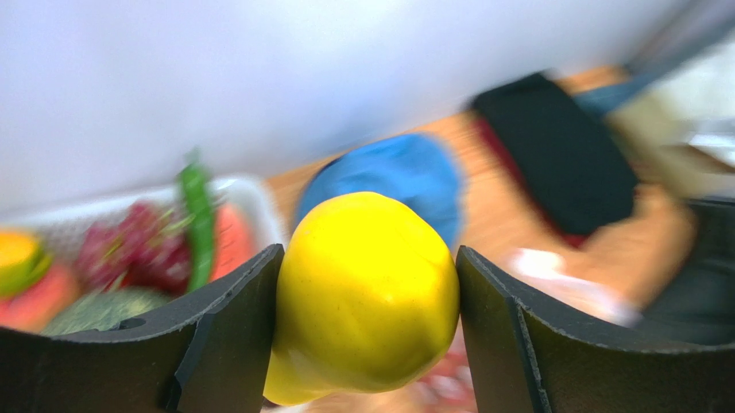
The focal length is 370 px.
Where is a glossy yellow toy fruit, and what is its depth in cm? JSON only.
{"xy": [368, 296], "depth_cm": 11.1}
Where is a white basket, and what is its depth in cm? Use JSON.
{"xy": [60, 224], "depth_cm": 37.9}
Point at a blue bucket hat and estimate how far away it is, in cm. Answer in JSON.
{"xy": [402, 168], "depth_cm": 43.5}
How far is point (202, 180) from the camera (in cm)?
39.0
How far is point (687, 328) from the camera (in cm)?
24.9
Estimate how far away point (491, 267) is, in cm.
12.0
